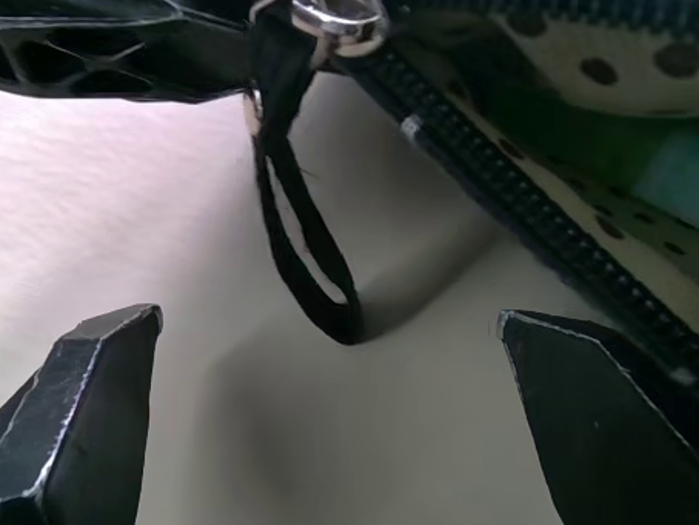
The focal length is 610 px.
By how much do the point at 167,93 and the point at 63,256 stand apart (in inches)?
2.28

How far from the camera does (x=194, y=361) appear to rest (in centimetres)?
11.5

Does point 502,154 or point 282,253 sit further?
point 282,253

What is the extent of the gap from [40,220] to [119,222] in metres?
0.020

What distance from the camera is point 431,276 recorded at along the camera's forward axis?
0.405 feet

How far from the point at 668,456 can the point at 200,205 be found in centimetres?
9.9

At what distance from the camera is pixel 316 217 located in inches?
4.92

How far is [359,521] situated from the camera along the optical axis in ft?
0.325

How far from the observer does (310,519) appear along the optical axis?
0.328 feet

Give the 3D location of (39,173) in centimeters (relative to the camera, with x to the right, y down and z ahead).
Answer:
(-7.6, -2.2, 14.1)

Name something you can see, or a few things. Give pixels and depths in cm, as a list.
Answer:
- silver slider [324,10]: 7.0 cm
- black zipper pull strap [302,236]: 12.6 cm

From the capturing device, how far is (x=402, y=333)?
11.8 centimetres

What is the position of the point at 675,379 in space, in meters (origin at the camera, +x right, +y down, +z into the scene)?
(0.036, 0.013, 0.071)

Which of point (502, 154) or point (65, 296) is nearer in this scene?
point (502, 154)

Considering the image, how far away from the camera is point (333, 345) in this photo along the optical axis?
0.385ft

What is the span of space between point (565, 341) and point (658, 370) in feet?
0.043

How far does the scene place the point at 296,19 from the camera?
2.83 inches
